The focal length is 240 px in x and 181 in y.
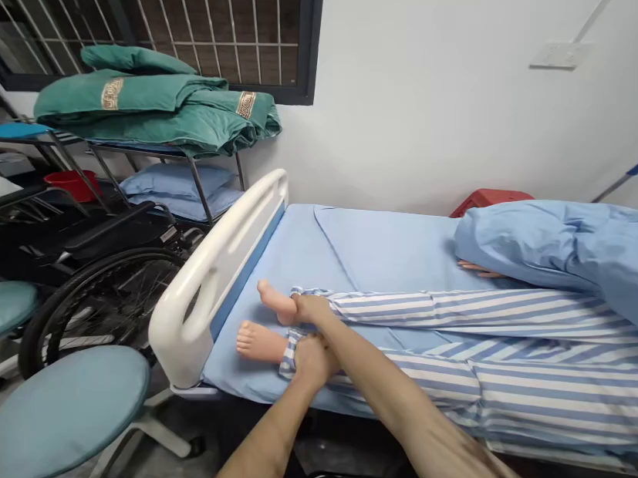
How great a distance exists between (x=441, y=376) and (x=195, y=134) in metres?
1.073

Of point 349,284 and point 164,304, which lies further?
point 349,284

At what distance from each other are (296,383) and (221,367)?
0.195m

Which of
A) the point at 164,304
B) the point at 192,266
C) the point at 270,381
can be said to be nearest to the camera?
the point at 164,304

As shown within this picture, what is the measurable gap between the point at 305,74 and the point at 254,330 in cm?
138.8

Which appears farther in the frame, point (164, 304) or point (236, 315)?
point (236, 315)

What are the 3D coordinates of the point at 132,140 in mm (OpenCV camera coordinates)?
(-780, -544, 933)

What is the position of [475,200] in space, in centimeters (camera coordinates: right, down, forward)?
(89.3, -29.5, 144.7)

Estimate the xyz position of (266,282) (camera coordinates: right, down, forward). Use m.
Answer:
(-0.113, 0.121, 0.501)

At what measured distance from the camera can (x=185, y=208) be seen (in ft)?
4.112

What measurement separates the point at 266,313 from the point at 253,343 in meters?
0.200

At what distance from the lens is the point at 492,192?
1.418 metres

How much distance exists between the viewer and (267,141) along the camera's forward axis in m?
1.321

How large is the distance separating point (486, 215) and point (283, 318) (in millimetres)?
716

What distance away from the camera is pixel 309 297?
21.32 inches

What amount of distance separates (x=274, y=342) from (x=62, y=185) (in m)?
1.729

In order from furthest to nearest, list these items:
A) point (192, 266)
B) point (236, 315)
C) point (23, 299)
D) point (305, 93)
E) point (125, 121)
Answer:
point (305, 93)
point (125, 121)
point (23, 299)
point (236, 315)
point (192, 266)

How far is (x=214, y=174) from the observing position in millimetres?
1320

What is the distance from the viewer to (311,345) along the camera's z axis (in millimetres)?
467

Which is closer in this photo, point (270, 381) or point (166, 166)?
point (270, 381)

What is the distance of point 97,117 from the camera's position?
0.909 meters

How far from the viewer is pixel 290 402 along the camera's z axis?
0.357 metres

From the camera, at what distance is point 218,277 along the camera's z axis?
1.635ft
